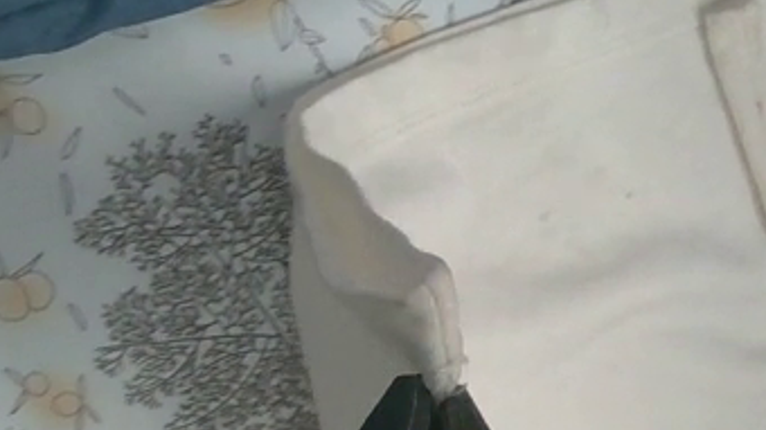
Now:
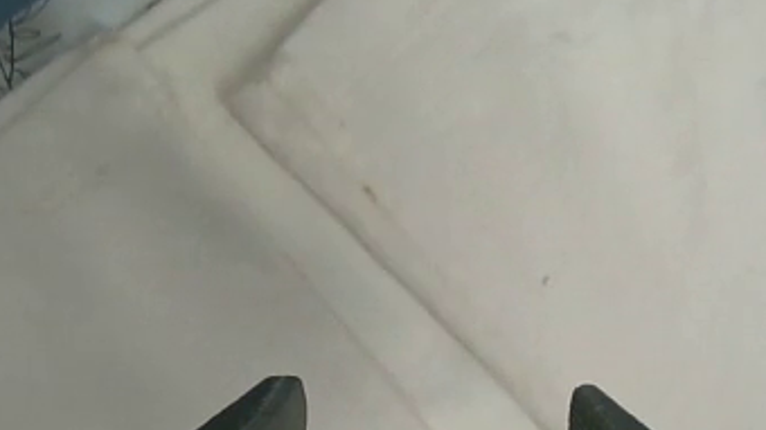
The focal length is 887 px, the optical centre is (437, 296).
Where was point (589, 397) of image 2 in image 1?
on the gripper
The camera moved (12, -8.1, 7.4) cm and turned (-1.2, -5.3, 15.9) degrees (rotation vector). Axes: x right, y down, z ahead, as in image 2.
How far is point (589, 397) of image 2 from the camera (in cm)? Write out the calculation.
Same point in image 1: it moves with the camera, so can't triangulate
Estimated depth ~ 13.8 cm
